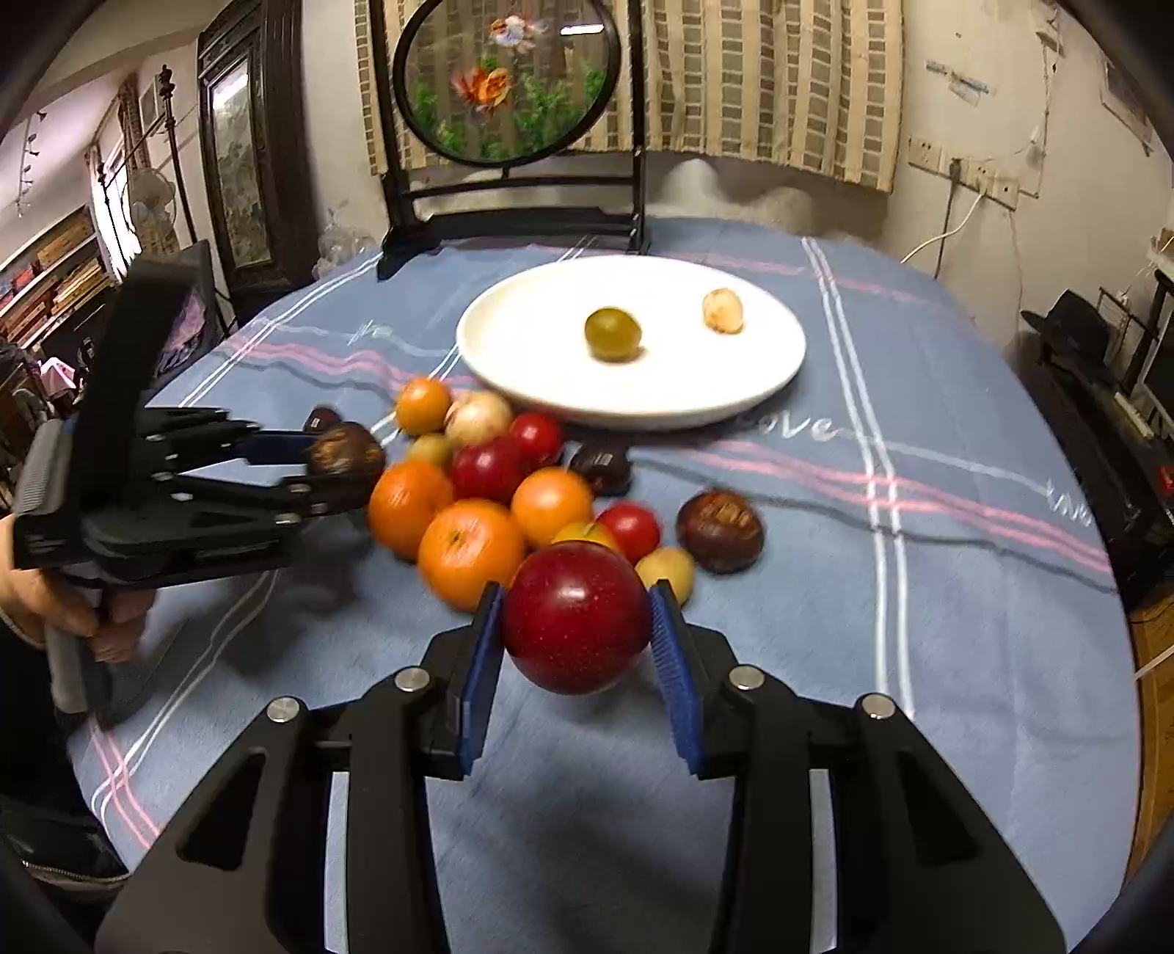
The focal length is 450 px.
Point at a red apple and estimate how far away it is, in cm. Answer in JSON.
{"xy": [577, 646], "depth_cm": 9.9}
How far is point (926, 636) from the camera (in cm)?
15.5
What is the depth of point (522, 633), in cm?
10.2
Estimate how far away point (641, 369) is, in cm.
31.0
